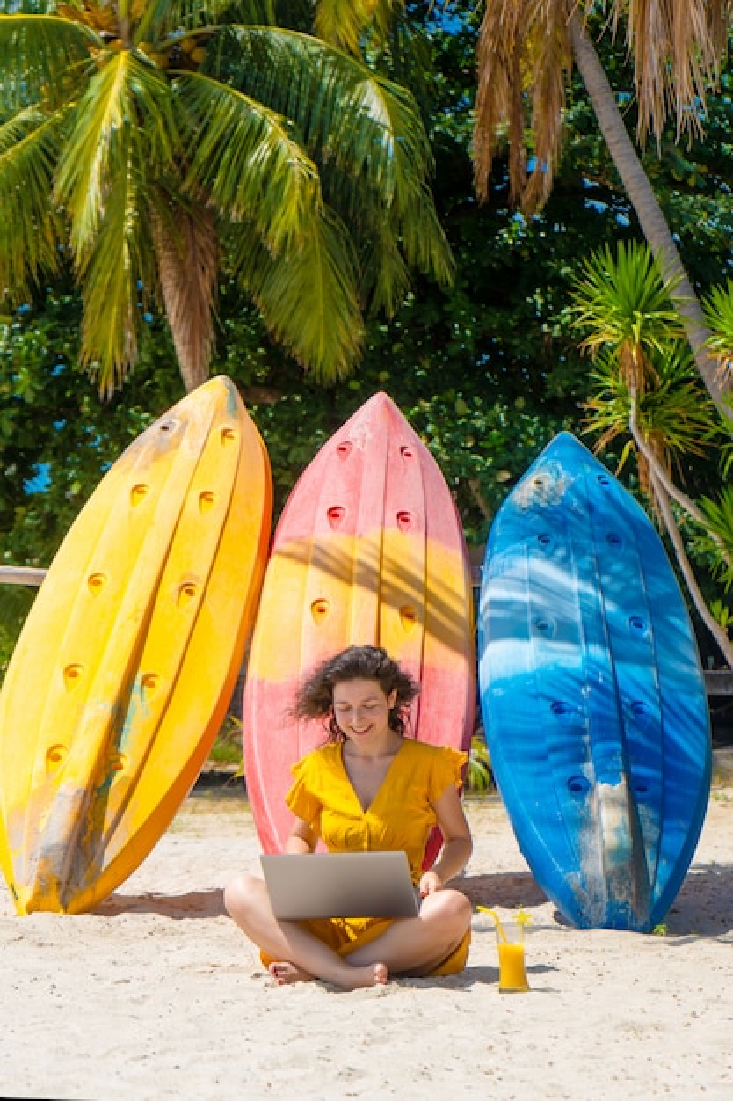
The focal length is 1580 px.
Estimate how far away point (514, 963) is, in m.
4.426
